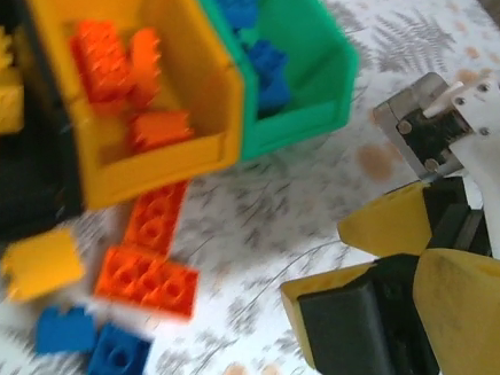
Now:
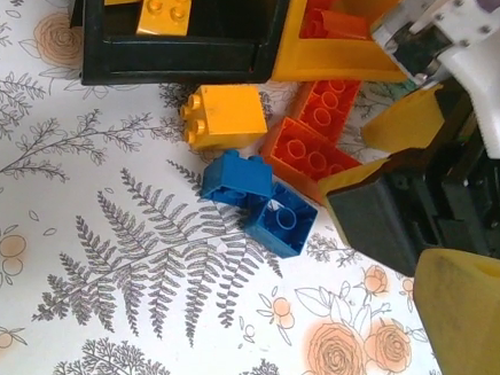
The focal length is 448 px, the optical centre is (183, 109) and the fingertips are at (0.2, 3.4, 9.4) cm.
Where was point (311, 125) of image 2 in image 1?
[140, 244]
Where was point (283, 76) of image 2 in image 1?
[100, 204]
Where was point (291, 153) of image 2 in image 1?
[122, 281]
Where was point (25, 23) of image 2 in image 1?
out of view
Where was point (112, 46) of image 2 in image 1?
out of view
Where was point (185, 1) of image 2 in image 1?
out of view
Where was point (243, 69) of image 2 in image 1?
[50, 214]
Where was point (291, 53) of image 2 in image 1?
[100, 183]
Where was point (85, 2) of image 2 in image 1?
out of view
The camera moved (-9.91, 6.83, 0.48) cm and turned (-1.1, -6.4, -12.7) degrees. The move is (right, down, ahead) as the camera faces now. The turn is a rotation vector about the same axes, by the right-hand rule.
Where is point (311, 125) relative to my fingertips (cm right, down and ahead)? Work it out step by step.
Same point in image 1: (140, 244)
Lens distortion: small
Without the rotation = (140, 244) rotated by (1.1, 6.4, 12.7) degrees = (163, 227)
Shift in x = 163 - 311 = -148 px
Pixels from centre = 163 - 183 = -20 px
Depth = (focal length × move right - pixels from centre × move ahead) / shift = (448 × (-9.91) - (-20) × 0.48) / (-148) = (-4439.68 - (-9.6)) / (-148) = -4430.08 / (-148) = 29.9 cm
Right of the camera = (x - centre x) × depth / focal length = (311 - 183) × 29.9 / 448 = 8.5 cm
Down from the camera = (y - centre y) × depth / focal length = (125 - 109) × 29.9 / 448 = 1.1 cm
Offset = (right, down, depth) - fingertips = (8.5, 1.1, 29.9) - (0.2, 3.4, 9.4) = (8.3, -2.3, 20.5) cm
Would the fingertips close on that exact spot? no
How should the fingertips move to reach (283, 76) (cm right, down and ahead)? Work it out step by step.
Same point in image 1: (100, 204)
Lens distortion: small
Without the rotation = (100, 204) rotated by (1.1, 6.4, 12.7) degrees = (133, 179)
Shift in x = 133 - 283 = -150 px
Pixels from centre = 133 - 183 = -50 px
Depth = (focal length × move right - pixels from centre × move ahead) / shift = (448 × (-9.91) - (-50) × 0.48) / (-150) = (-4439.68 - (-24)) / (-150) = -4415.68 / (-150) = 29.4 cm
Right of the camera = (x - centre x) × depth / focal length = (283 - 183) × 29.4 / 448 = 6.6 cm
Down from the camera = (y - centre y) × depth / focal length = (76 - 109) × 29.4 / 448 = -2.2 cm
Offset = (right, down, depth) - fingertips = (6.6, -2.2, 29.4) - (0.2, 3.4, 9.4) = (6.4, -5.6, 20.0) cm
Would the fingertips close on that exact spot? no
